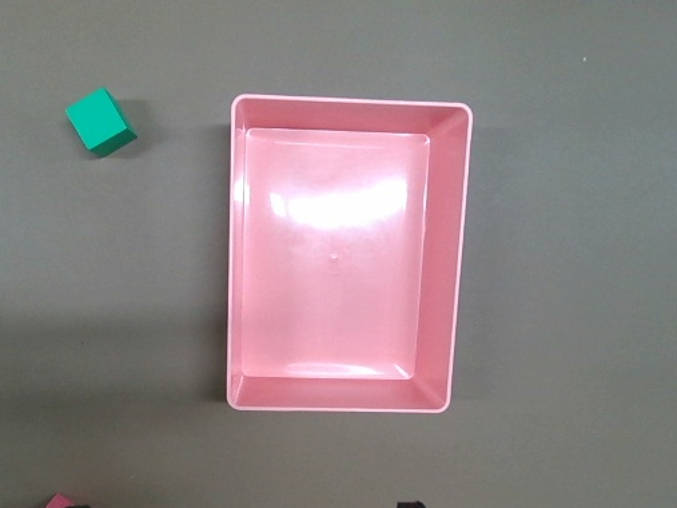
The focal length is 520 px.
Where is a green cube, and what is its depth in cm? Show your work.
Location: (96, 116)
Edges: (79, 136), (120, 111)
Span in pixels = sqrt((120 - 79)**2 + (136 - 111)**2) = 48 px
Physical span ~ 5.2 cm
Distance = focal length * physical span / span in pixels = 520 * 5.2 / 48 = 56.3 cm
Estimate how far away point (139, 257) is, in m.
0.622
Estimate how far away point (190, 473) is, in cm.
66.7
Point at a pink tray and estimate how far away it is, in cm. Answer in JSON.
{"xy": [349, 187], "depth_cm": 61.6}
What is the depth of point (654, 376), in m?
0.662
